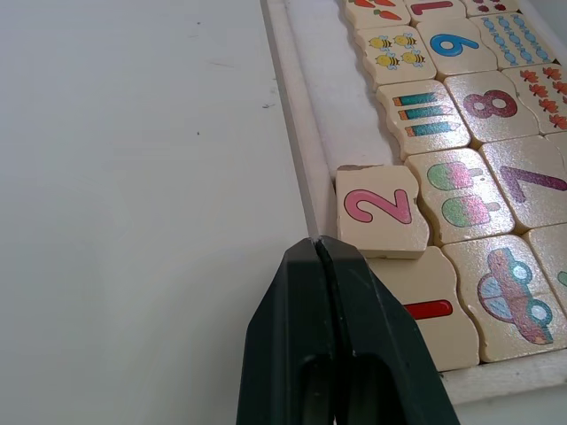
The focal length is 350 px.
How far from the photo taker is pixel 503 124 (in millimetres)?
139

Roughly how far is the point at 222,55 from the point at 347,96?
71 mm

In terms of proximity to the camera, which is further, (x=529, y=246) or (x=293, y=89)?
(x=293, y=89)

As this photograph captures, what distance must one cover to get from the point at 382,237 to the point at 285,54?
0.379 ft

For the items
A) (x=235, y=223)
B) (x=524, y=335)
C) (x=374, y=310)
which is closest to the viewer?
(x=374, y=310)

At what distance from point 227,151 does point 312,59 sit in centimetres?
6.7

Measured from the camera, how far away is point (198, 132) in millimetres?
159

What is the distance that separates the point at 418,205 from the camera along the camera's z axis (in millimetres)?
125

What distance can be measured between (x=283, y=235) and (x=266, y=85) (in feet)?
0.260

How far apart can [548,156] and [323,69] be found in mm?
102

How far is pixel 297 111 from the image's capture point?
15.8 centimetres

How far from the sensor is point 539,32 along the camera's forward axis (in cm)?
16.8

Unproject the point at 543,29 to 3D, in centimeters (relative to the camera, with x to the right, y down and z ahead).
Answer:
(12.9, -9.0, 17.1)

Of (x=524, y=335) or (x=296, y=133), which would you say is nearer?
(x=524, y=335)

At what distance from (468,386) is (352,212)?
58 mm

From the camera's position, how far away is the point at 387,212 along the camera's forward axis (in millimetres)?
115

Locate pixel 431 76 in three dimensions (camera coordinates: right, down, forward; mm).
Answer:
(66, -61, 155)

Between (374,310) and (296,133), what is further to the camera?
(296,133)

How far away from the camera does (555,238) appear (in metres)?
0.114

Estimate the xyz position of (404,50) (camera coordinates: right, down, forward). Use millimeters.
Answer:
(57, -77, 165)

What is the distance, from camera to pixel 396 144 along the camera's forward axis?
0.144 metres

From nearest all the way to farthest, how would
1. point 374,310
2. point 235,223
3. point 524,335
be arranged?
point 374,310 → point 524,335 → point 235,223

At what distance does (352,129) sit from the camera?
0.150 metres
